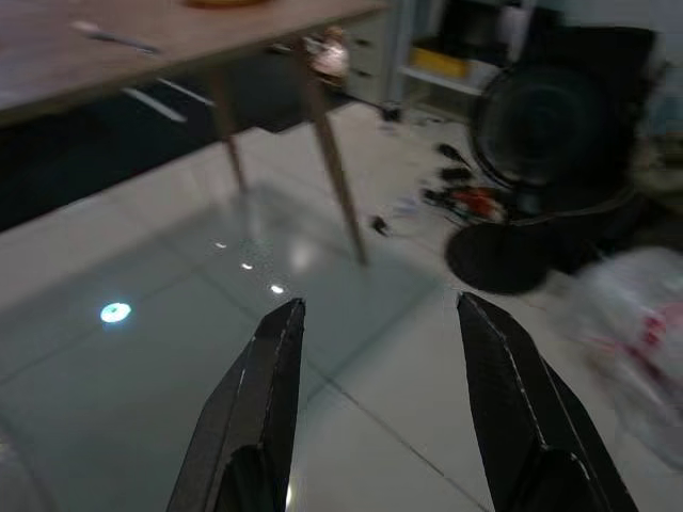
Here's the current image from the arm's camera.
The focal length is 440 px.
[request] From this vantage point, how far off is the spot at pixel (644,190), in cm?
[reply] 97.0 cm
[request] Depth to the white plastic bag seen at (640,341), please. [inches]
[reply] 34.6 in
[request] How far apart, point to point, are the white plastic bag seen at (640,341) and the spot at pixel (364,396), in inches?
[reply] 22.8 in
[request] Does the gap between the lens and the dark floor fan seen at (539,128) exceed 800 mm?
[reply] yes
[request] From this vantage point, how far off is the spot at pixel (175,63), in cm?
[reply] 61.1 cm
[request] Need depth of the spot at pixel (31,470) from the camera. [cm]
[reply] 85.5 cm
